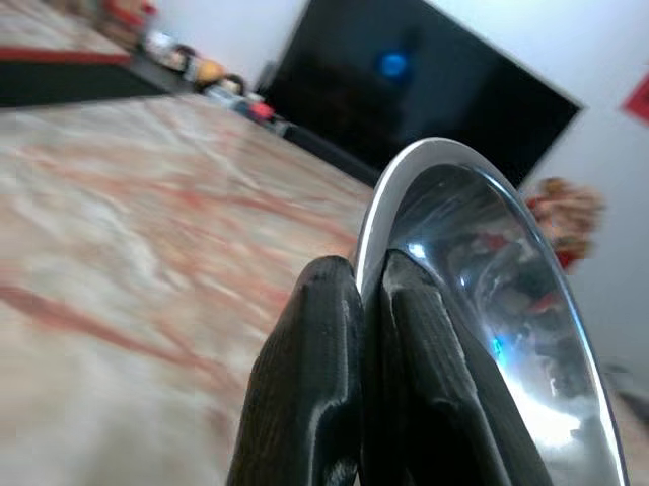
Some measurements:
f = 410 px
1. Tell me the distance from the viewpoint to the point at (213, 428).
roughly 23.8 cm
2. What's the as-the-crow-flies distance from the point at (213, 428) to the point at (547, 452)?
roughly 17.4 cm
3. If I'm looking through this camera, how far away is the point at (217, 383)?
roughly 26.8 cm
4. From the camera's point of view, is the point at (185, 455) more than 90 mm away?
yes
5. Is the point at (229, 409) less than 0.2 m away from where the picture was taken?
no
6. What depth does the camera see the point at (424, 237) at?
roughly 17.2 cm
